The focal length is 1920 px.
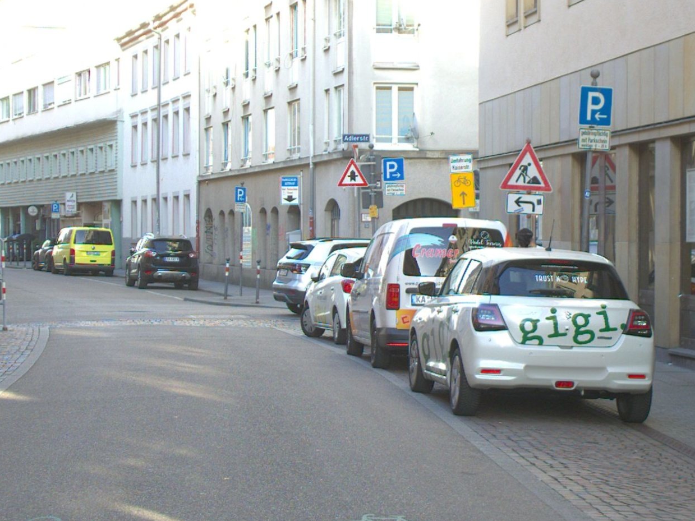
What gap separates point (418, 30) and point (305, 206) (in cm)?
824

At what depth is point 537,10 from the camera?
3133 centimetres

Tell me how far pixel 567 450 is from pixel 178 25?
6068 centimetres

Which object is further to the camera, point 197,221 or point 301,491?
point 197,221

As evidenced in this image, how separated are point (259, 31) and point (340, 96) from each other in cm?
1124

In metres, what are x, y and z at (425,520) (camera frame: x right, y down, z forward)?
(0.42, 1.41, 10.53)

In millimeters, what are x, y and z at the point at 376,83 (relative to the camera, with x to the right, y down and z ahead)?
(704, -4204, 46106)

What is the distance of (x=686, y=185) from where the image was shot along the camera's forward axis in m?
23.4

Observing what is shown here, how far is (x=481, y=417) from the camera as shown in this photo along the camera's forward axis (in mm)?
16807

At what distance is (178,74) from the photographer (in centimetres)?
7433

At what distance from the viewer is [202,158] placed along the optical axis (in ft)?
229

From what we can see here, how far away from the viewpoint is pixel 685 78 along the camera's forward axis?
76.9 ft

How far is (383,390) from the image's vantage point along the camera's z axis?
63.1ft

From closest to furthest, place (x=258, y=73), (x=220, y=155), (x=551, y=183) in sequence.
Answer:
(x=551, y=183) → (x=258, y=73) → (x=220, y=155)

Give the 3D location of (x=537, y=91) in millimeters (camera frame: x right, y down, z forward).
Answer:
(3100, -2739, 31515)

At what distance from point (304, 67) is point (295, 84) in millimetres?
1472

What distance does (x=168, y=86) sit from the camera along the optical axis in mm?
76701

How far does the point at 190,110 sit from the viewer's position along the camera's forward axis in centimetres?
7200

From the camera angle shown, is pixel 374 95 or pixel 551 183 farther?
pixel 374 95

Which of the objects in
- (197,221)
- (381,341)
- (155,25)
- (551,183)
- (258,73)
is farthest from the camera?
(155,25)

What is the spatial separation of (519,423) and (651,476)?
133 inches

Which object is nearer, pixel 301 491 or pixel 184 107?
pixel 301 491

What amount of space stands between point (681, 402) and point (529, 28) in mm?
13863
